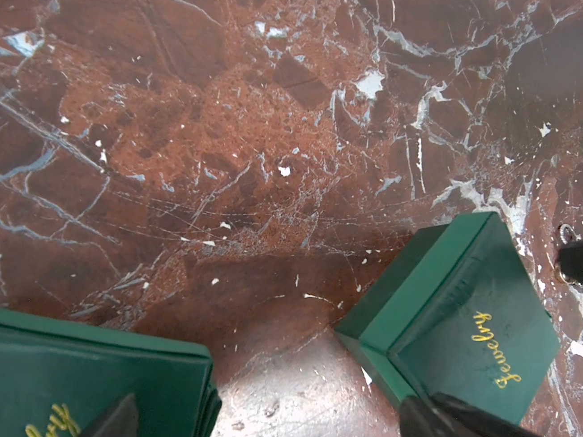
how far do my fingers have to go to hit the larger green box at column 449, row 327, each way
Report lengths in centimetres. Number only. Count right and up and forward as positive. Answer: +7.4, +0.3, +3.4
